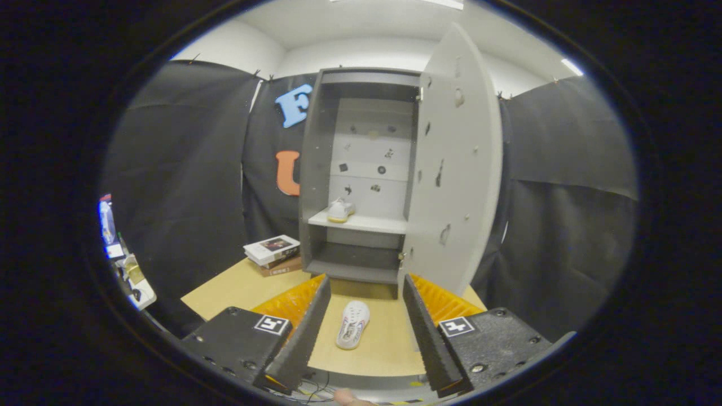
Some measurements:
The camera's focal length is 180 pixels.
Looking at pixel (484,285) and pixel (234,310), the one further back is pixel (484,285).
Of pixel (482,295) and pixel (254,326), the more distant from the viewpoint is pixel (482,295).
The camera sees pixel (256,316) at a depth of 0.064 m.
